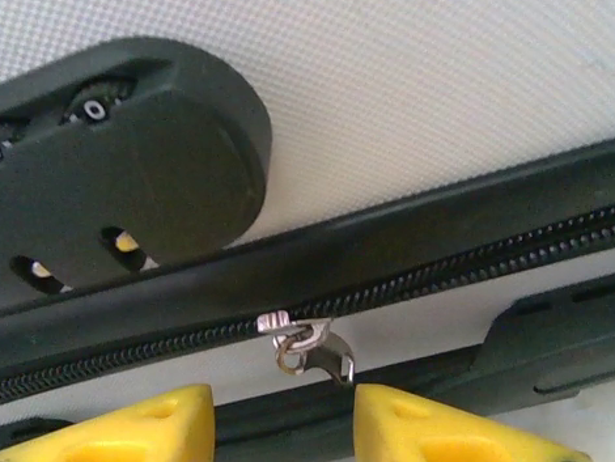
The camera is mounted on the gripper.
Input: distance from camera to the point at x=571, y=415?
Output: 173 mm.
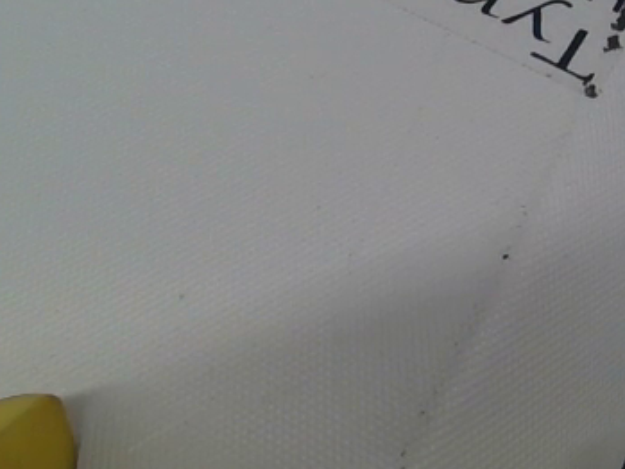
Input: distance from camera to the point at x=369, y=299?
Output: 107 mm.
